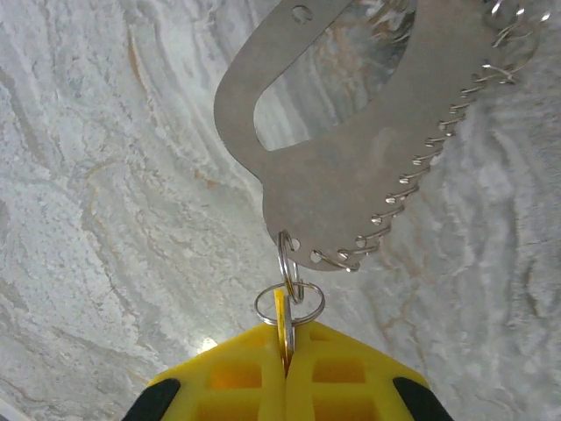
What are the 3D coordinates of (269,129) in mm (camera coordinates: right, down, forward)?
(-6, -39, 163)

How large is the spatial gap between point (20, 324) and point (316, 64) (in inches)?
7.92

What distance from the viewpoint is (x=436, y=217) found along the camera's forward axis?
18.2 centimetres

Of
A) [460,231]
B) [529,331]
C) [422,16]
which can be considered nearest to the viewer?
[422,16]

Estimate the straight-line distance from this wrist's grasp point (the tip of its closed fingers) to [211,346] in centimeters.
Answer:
11.4

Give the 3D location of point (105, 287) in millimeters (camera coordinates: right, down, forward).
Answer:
(-92, 40, 177)

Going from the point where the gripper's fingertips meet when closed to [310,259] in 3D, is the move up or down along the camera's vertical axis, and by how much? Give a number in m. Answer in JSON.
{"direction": "up", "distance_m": 0.019}

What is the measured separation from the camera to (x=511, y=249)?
19.0 cm

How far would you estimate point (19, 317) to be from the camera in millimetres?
178

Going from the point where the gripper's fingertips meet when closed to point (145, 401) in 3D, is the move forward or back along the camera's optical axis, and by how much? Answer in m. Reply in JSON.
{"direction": "back", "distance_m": 0.036}

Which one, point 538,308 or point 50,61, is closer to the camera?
point 50,61

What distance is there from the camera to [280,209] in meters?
0.12

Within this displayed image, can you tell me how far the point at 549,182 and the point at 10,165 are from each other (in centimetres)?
27.1

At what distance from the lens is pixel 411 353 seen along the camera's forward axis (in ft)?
0.67

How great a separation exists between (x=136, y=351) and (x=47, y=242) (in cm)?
7.4

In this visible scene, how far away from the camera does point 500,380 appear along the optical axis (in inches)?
8.42

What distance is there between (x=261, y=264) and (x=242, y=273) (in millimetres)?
11

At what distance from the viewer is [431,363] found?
0.21 metres

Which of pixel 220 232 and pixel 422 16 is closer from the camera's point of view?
pixel 422 16

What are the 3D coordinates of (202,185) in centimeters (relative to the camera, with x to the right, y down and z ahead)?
(-3.9, -1.2, 16.8)

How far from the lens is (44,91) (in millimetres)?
151

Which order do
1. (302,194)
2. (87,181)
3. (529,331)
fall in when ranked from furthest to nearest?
(529,331), (87,181), (302,194)

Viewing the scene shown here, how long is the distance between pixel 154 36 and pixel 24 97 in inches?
2.54

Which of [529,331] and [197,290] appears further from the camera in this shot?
[529,331]

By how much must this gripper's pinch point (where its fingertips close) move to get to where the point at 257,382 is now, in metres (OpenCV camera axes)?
(-0.006, 0.001, -0.022)

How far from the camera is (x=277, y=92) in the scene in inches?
6.26

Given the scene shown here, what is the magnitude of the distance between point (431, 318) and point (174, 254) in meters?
0.15
